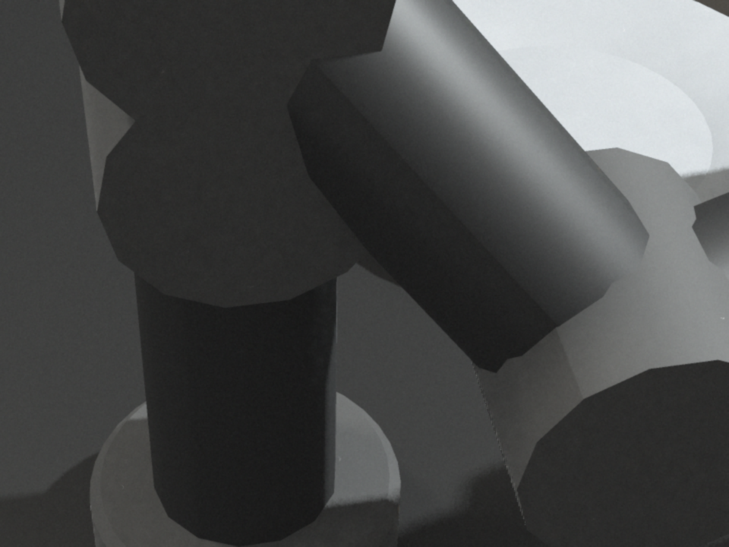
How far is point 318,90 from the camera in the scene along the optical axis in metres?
0.45

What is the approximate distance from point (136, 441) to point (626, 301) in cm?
22.2

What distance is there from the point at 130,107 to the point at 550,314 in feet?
0.41

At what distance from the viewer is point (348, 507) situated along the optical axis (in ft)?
1.99

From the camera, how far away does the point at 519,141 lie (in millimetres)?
468

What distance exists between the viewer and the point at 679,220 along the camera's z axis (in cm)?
50.6

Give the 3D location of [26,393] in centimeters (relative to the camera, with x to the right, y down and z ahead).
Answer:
(-13.3, 4.7, 69.2)

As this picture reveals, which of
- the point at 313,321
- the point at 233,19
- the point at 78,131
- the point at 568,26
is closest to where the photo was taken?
the point at 233,19

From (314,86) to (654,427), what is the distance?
12.8cm

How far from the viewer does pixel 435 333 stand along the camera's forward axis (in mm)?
721

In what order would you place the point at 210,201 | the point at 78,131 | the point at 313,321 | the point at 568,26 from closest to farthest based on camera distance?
the point at 210,201 < the point at 313,321 < the point at 78,131 < the point at 568,26

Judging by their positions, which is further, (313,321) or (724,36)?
(724,36)

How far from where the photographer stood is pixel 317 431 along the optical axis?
574 millimetres

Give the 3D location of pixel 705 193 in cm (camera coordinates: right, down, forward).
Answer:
(15.1, -3.6, 78.2)

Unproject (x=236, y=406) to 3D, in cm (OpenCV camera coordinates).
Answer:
(-4.0, 4.1, 54.7)

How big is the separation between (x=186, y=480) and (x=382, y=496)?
0.07 metres

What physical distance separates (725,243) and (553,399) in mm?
75

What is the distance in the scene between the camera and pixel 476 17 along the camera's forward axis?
0.87 m

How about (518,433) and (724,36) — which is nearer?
(518,433)

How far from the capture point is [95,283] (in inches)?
29.10

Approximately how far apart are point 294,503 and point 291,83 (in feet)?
0.61

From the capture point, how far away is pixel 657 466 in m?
0.48
